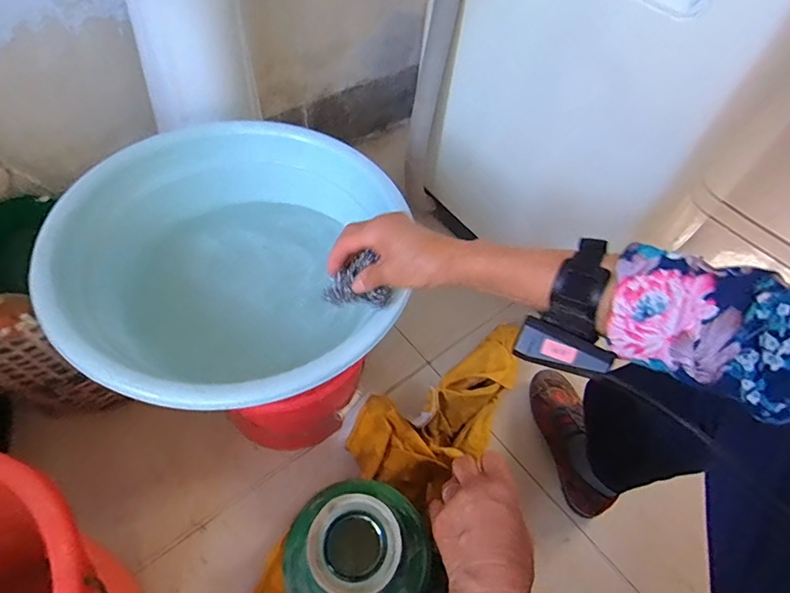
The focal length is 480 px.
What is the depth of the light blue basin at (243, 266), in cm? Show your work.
Endpoints: (29, 293), (410, 293)
True size ≈ 44.0 cm
Apparent size = 410 − 29 = 381 px
Depth = focal length × true size / apparent size = 480 × 44.0 / 381 = 55.4 cm
